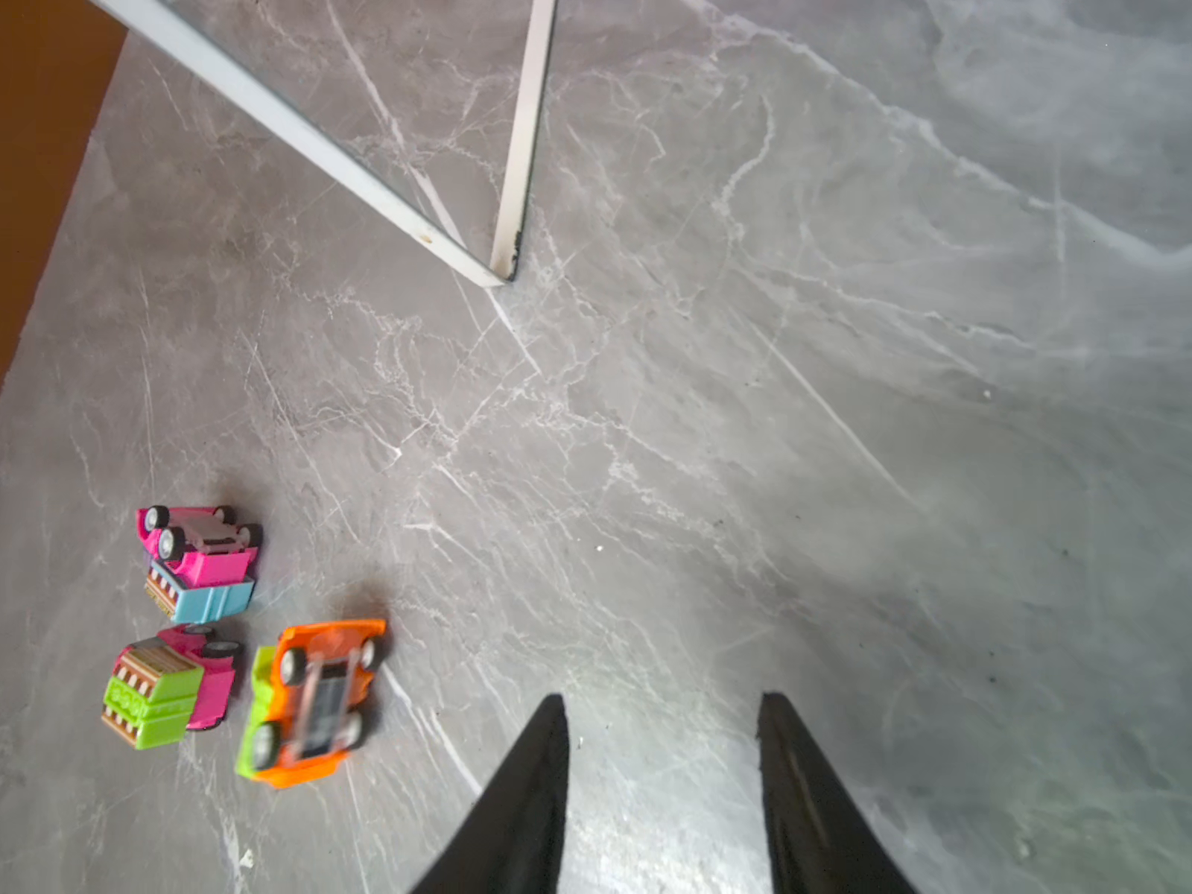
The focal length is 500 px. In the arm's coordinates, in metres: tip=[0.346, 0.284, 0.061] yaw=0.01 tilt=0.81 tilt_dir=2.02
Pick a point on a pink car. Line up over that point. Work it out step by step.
Pink car: at (195, 538)
Going straight down, the gripper lands at: (728, 671)
Gap right in the picture ≈ -0.218 m
Gap up in the picture ≈ 0.037 m
Picture right, in the arm's axes = (cos(yaw), sin(yaw)) = (cos(0.01), sin(0.01)) = (1.000, 0.010)
Picture up, in the arm's axes = (-sin(yaw), cos(yaw)) = (-0.010, 1.000)
Move = gap right × picture right + gap up × picture up = -0.218 × (1.000, 0.010) + 0.037 × (-0.010, 1.000) = (-0.218, 0.035) m
Target = tip + move = (0.346, 0.284) + (-0.218, 0.035) = (0.128, 0.319) m
Length of the move = √((-0.218)² + 0.035²) = 0.221 m
Lined up before moving (within 0.02 m)? 0.221 ≥ 0.02, so no
